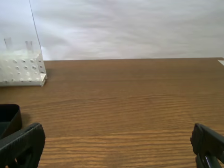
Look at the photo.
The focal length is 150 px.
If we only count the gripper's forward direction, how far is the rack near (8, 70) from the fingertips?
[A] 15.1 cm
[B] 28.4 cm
B
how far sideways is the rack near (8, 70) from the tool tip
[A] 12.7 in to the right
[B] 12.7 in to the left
B
